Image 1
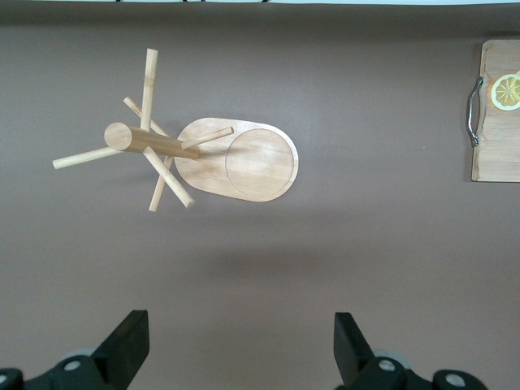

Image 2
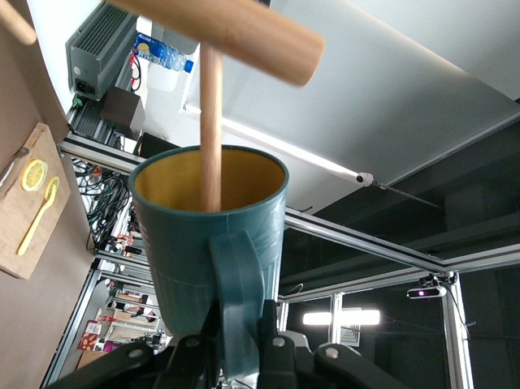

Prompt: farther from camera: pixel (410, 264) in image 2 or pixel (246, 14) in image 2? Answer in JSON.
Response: {"answer": "pixel (410, 264) in image 2"}

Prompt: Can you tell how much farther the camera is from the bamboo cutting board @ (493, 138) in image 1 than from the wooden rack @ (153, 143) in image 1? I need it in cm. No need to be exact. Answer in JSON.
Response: {"answer_cm": 21}

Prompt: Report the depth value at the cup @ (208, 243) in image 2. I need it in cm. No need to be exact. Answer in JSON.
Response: {"answer_cm": 13}

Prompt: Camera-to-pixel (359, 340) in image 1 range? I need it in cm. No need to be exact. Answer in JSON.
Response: {"answer_cm": 12}

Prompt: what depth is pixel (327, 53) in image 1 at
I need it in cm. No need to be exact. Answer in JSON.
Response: {"answer_cm": 53}

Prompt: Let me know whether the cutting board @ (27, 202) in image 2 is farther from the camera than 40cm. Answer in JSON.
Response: {"answer": true}

